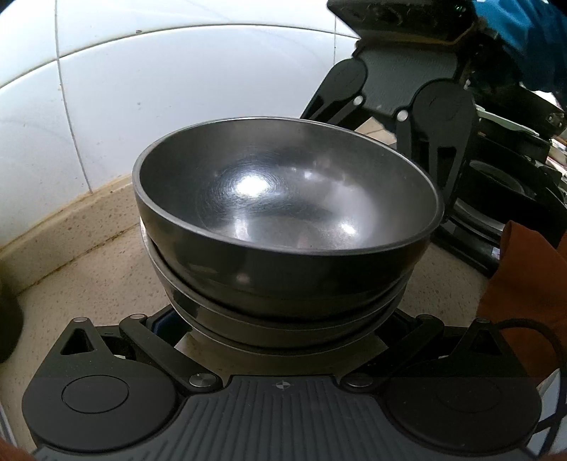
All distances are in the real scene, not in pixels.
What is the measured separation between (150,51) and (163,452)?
10.72 inches

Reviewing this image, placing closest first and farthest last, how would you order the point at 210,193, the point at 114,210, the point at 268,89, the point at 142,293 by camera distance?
the point at 210,193 < the point at 142,293 < the point at 114,210 < the point at 268,89

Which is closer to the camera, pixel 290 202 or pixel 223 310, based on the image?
pixel 223 310

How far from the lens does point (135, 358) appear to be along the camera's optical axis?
8.2 centimetres

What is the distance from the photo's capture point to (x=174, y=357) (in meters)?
0.070

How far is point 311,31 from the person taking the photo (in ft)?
0.889

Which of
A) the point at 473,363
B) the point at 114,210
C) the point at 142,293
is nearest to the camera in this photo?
the point at 473,363

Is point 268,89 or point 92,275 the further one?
point 268,89

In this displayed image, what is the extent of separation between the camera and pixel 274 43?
251 millimetres

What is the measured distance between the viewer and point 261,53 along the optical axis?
0.820ft

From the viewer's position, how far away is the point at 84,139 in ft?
0.575

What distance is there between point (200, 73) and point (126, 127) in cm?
9.2

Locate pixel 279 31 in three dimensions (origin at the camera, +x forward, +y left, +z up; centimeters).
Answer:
(24.4, 0.4, 25.2)

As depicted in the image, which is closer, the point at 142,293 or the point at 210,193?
the point at 210,193

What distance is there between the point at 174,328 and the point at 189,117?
0.724 feet

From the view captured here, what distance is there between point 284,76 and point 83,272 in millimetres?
313

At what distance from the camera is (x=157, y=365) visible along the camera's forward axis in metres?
0.066

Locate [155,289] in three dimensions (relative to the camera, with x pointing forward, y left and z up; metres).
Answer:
(0.174, 0.093, -0.035)

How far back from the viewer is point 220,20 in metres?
0.196

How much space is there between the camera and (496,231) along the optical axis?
7.08 inches

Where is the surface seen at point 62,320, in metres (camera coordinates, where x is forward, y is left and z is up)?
(0.146, 0.171, -0.062)

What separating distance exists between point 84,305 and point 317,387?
193 mm

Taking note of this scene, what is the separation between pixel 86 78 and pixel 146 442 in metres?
0.254
